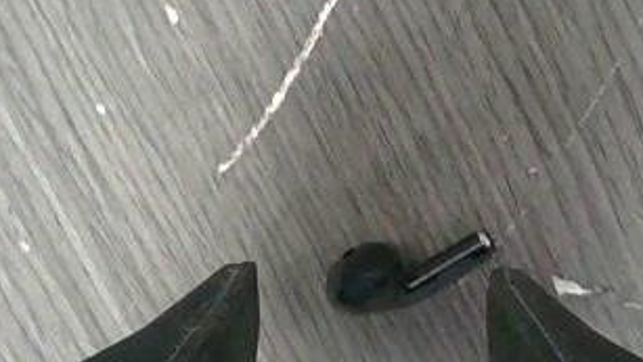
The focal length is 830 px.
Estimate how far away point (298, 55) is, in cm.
15.5
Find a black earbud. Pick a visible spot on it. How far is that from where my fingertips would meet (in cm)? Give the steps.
Where the fingertips would meet: at (370, 285), depth ≈ 14.9 cm
Black earbud: at (373, 281), depth ≈ 15.6 cm
Forward = object depth − fingertip depth = 15.6 − 14.9 = 0.7 cm
Right of the fingertips ≈ 0.1 cm
Down from the fingertips ≈ 0.0 cm
Distance = √(forward² + right² + down²) = √(0.7² + 0.1² + 0.0²) = 0.7 cm
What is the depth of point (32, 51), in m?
0.156
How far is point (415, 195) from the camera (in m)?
0.159
